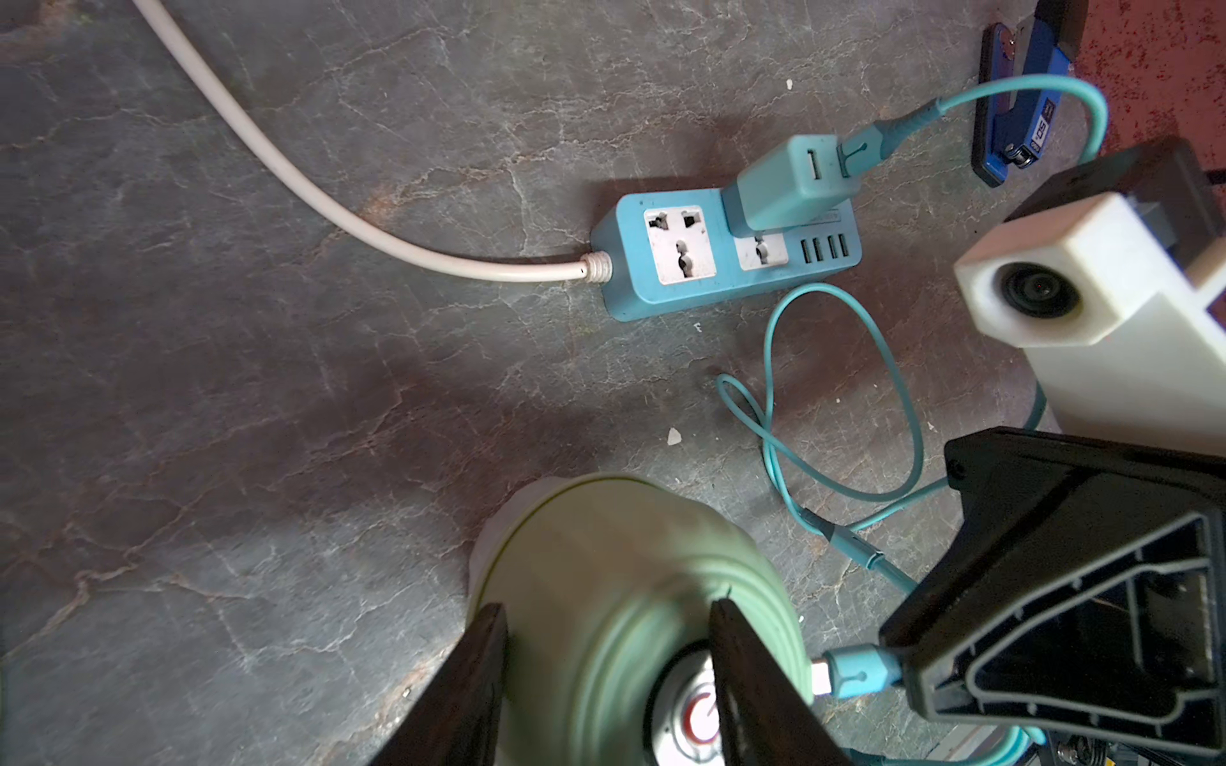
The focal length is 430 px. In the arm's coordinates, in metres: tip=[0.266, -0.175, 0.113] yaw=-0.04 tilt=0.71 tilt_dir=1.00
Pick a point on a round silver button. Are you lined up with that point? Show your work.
Round silver button: pixel (689, 719)
Going straight down, the gripper lands at: (609, 623)
Offset right in the image ~ 0.015 m
Offset up in the image ~ -0.016 m
Image right, in the arm's axes = (cos(yaw), sin(yaw)) = (cos(-0.04), sin(-0.04)) = (0.999, -0.040)
Image up, in the arm's axes = (-sin(yaw), cos(yaw)) = (0.040, 0.999)
Move = offset right * image right + offset up * image up = 0.015 * (0.999, -0.040) + (-0.016) * (0.040, 0.999) = (0.014, -0.017) m
New position = tip + move = (0.266, -0.175) + (0.014, -0.017) = (0.280, -0.192) m
Distance to move = sqrt(0.014**2 + (-0.017)**2) = 0.022 m
Lined up (within 0.02 m)? 0.022 >= 0.02, so no
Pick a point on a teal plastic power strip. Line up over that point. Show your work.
Teal plastic power strip: pixel (697, 265)
Going straight down, the gripper lands at: (609, 623)
Offset right in the image ~ 0.078 m
Offset up in the image ~ 0.116 m
Image right, in the arm's axes = (cos(yaw), sin(yaw)) = (cos(-0.04), sin(-0.04)) = (0.999, -0.040)
Image up, in the arm's axes = (-sin(yaw), cos(yaw)) = (0.040, 0.999)
Move = offset right * image right + offset up * image up = 0.078 * (0.999, -0.040) + 0.116 * (0.040, 0.999) = (0.083, 0.113) m
New position = tip + move = (0.266, -0.175) + (0.083, 0.113) = (0.349, -0.062) m
Distance to move = sqrt(0.083**2 + 0.113**2) = 0.140 m
Lined up before moving (within 0.02 m)? 0.140 >= 0.02, so no
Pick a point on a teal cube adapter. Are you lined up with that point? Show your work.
Teal cube adapter: pixel (790, 182)
Going straight down, the gripper lands at: (609, 623)
Offset right in the image ~ 0.097 m
Offset up in the image ~ 0.138 m
Image right, in the arm's axes = (cos(yaw), sin(yaw)) = (cos(-0.04), sin(-0.04)) = (0.999, -0.040)
Image up, in the arm's axes = (-sin(yaw), cos(yaw)) = (0.040, 0.999)
Move = offset right * image right + offset up * image up = 0.097 * (0.999, -0.040) + 0.138 * (0.040, 0.999) = (0.102, 0.134) m
New position = tip + move = (0.266, -0.175) + (0.102, 0.134) = (0.368, -0.041) m
Distance to move = sqrt(0.102**2 + 0.134**2) = 0.168 m
Lined up (within 0.02 m)? 0.168 >= 0.02, so no
